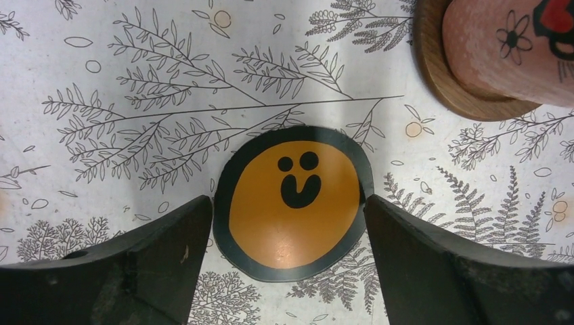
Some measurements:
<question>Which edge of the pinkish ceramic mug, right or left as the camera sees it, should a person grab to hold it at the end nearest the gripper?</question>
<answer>left</answer>
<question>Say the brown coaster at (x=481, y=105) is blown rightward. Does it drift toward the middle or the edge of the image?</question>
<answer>the edge</answer>
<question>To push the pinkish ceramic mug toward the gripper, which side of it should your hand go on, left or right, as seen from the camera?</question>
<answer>right</answer>
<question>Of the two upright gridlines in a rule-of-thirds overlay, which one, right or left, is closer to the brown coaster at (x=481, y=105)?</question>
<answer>right</answer>
